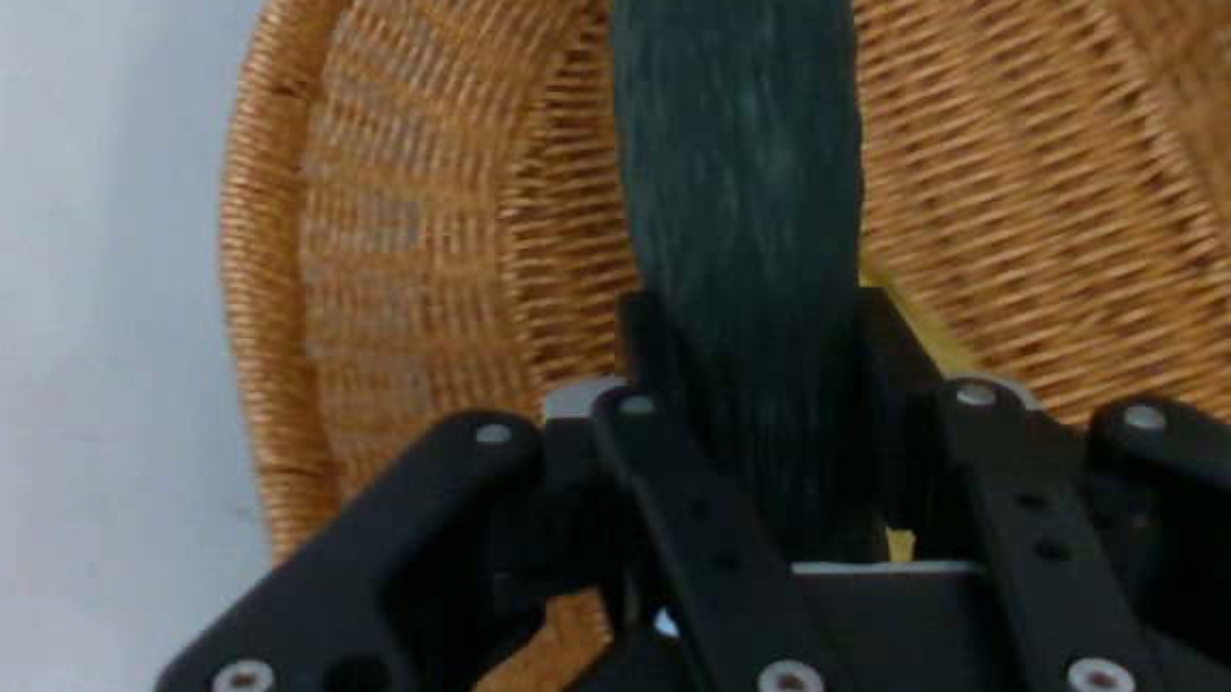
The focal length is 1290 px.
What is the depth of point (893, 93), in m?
0.310
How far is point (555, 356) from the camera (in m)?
0.306
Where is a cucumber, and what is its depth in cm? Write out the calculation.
Position in the image: (726, 93)
Endpoints: (619, 139), (858, 120)
Size in pixels = sqrt((858 - 619)^2 + (139 - 120)^2) = 240 px
Real size: about 3.3 cm
Depth = focal length * real size / size in pixels = 1290 * 3.3 / 240 = 17.7 cm
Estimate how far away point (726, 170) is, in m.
0.175
